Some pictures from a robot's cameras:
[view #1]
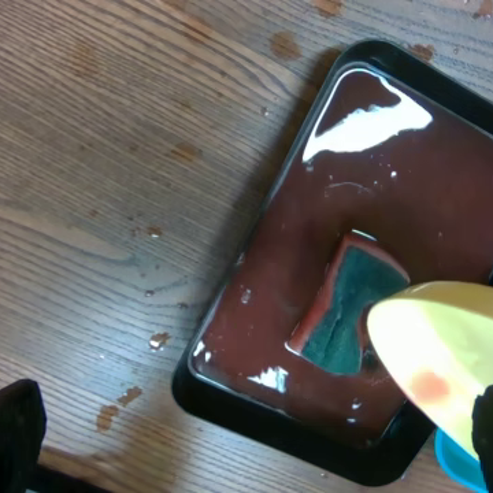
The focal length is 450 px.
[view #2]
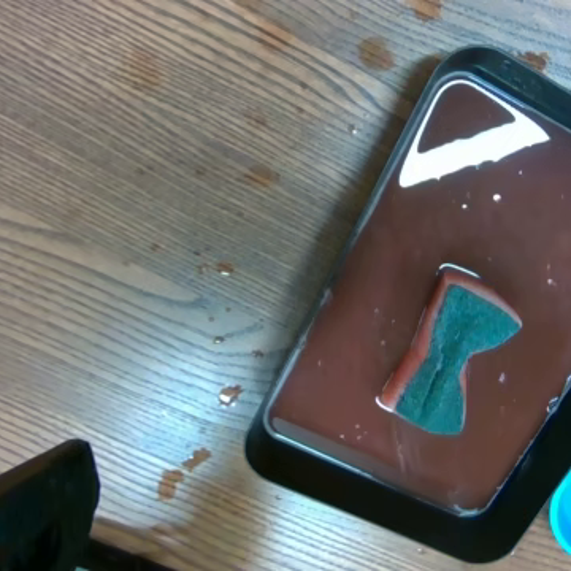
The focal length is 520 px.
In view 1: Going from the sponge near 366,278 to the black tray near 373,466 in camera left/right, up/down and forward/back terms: 16 mm to the right, 151 mm down and 43 mm forward.
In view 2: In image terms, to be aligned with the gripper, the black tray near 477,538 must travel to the left.
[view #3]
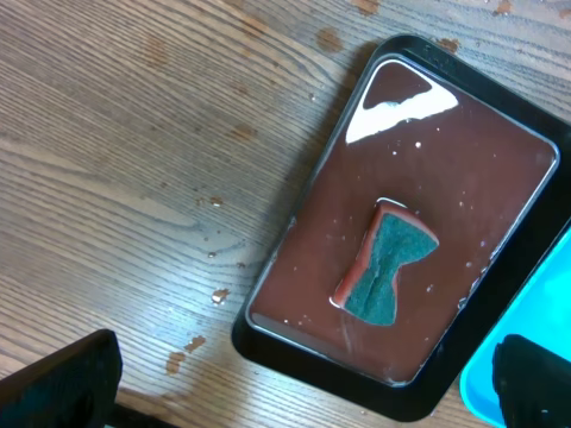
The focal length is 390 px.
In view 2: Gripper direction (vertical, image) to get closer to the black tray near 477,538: down.
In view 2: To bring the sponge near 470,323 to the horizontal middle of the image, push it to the left.
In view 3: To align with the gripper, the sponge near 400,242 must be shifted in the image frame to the left.
